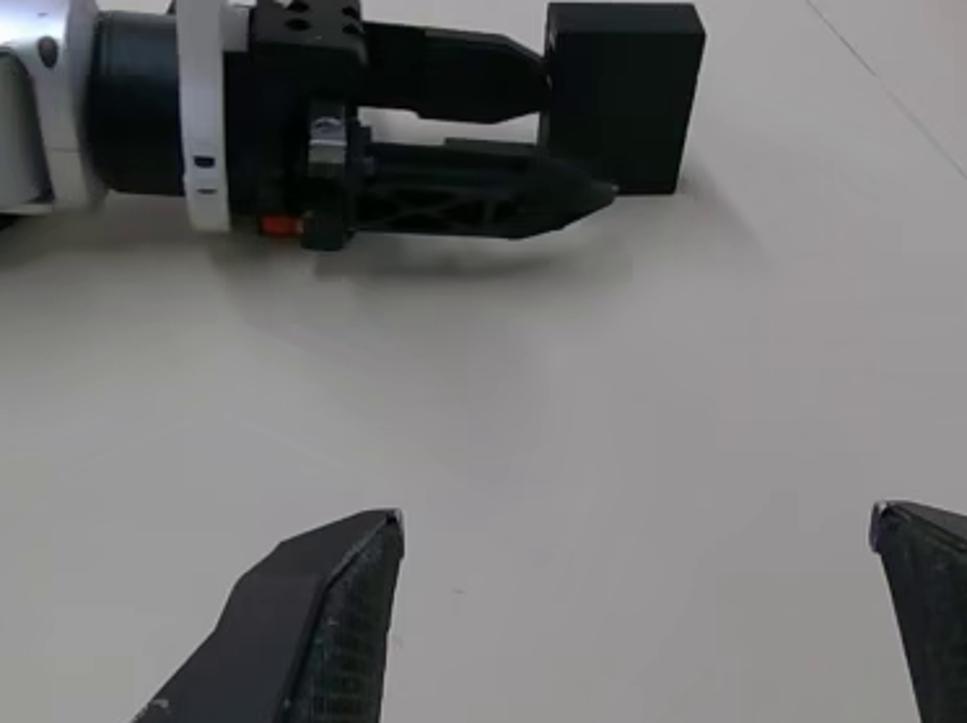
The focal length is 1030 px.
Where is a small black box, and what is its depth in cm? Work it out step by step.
Position in the image: (620, 60)
Edges: (550, 91), (692, 101)
Apparent size = √((692 - 550)² + (101 - 91)²) = 142 px
Real size ≈ 4.3 cm
Depth = focal length × real size / apparent size = 1030 × 4.3 / 142 = 31.2 cm
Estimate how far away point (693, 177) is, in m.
0.333
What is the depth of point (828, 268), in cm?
30.9
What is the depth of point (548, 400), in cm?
26.1
